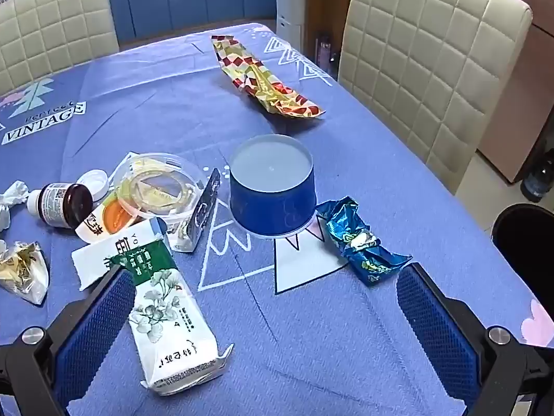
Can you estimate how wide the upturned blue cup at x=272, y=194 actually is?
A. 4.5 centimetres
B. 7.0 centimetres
B
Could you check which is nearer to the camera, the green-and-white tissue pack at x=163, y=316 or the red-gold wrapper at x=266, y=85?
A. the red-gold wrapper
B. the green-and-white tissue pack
B
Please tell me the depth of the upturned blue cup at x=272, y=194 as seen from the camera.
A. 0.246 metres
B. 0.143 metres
A
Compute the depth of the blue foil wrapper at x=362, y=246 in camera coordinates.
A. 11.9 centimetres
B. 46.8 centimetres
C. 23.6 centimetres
C
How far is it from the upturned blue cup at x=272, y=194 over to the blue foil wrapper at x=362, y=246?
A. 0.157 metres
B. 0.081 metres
B
